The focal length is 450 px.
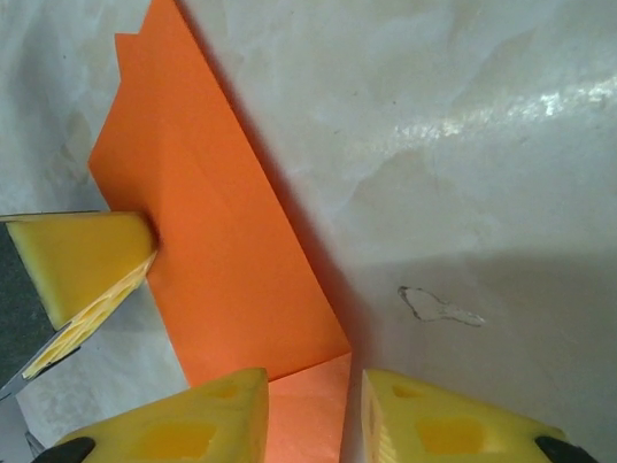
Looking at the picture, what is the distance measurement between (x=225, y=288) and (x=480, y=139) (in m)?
0.088

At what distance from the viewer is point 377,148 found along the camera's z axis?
0.278ft

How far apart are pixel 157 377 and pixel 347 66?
173 millimetres

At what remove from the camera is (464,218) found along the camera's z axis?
0.253ft

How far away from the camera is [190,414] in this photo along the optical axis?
0.237 feet

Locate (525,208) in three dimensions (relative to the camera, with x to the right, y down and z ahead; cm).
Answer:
(3.4, -0.4, 6.9)

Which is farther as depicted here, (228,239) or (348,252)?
(228,239)

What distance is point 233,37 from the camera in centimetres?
10.2

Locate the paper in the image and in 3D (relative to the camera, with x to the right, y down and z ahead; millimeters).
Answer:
(232, 272), at (-22, 12, 130)

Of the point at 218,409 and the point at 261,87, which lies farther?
the point at 261,87

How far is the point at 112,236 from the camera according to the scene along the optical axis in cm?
14.6

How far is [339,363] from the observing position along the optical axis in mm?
109

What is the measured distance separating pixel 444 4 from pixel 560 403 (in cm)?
6.8

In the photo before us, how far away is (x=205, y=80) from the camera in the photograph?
0.111 metres

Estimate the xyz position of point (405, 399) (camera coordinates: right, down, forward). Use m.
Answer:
(0.016, 0.028, 0.076)

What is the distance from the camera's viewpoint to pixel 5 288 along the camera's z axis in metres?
0.133

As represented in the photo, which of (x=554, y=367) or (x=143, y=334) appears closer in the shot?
(x=554, y=367)

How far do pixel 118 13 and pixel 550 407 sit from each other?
147mm
